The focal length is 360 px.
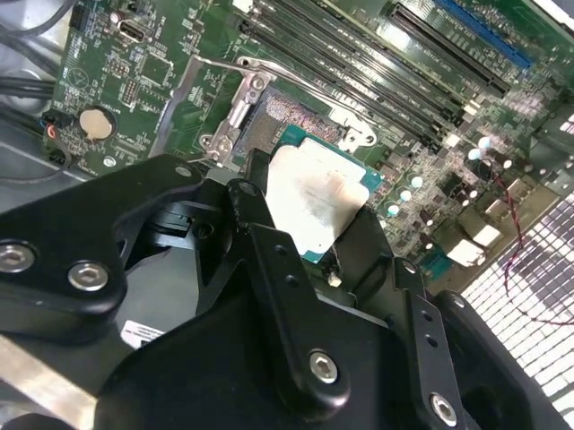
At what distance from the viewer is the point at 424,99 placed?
0.739 feet

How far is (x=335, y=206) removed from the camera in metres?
0.147

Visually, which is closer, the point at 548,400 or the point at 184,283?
the point at 548,400

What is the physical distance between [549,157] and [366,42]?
0.479 feet

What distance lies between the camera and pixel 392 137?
0.787 ft

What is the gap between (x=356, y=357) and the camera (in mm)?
77

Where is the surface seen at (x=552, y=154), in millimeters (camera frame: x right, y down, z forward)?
(177, -39, 233)

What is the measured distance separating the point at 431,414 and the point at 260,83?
0.196 m

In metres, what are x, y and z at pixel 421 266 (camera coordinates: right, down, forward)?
(0.114, 0.045, 0.297)

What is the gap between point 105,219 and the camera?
0.244 feet

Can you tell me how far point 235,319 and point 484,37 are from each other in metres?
0.224

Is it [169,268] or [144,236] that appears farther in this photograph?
[169,268]

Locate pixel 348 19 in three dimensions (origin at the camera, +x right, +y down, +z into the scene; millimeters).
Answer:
(36, -112, 202)

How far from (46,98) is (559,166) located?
34.1 cm

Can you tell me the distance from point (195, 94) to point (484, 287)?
9.34 inches

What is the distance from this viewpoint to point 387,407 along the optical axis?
0.227 feet

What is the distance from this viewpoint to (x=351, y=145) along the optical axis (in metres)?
0.238

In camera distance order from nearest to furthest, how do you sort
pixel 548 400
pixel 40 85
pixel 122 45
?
pixel 548 400 < pixel 122 45 < pixel 40 85

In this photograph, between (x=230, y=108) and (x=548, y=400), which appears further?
(x=230, y=108)

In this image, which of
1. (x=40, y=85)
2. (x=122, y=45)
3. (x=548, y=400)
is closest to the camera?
(x=548, y=400)

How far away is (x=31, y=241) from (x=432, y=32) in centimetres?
22.3

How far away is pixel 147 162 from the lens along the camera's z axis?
9.9 centimetres

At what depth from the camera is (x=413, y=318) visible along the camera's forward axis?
0.293 ft
